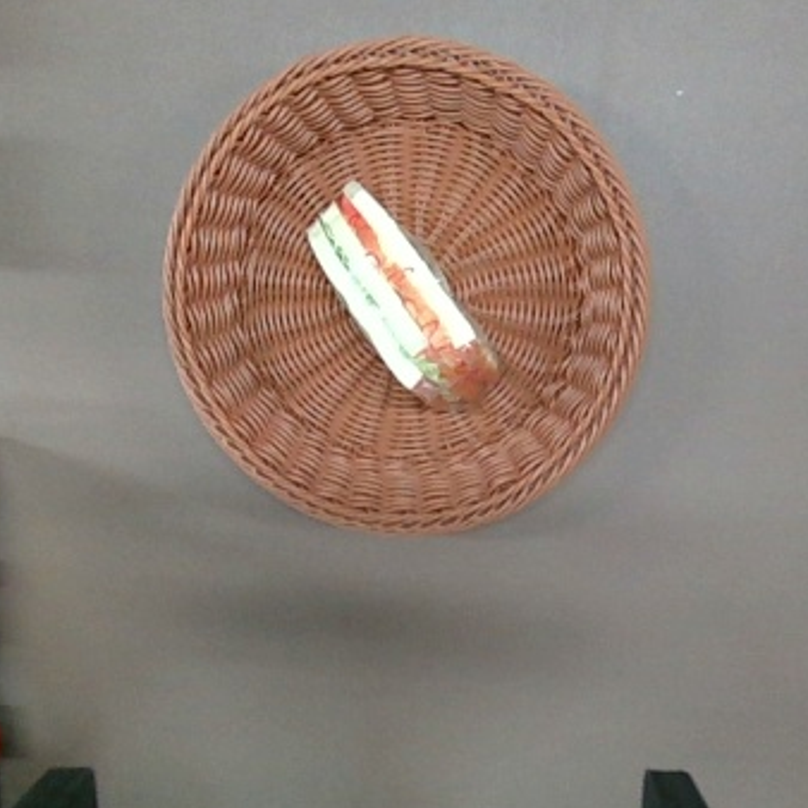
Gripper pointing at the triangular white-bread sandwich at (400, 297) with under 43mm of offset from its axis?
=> No
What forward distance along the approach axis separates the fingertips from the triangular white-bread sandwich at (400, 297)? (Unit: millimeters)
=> 367mm
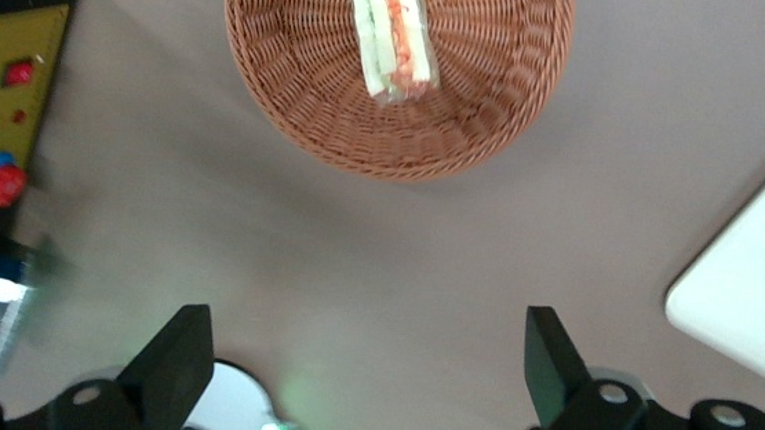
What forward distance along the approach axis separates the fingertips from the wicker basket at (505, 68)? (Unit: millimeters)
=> 348mm
